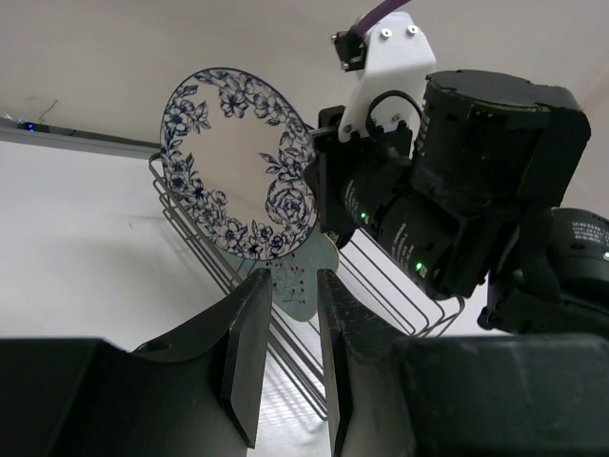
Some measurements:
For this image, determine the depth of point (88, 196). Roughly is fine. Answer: 54 cm.
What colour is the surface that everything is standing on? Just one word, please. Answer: White
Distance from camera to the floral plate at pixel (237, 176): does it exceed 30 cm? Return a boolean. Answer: True
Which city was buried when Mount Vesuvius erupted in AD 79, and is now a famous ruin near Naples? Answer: Pompeii was buried by the eruption of Vesuvius in AD 79.
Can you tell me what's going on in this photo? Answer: A black robot arm is at a floral-patterned plate above a metal wire rack, with another plate behind it and dark gripper fingers in the foreground.
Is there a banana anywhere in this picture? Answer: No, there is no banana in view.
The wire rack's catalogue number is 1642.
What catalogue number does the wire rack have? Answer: Number 1642
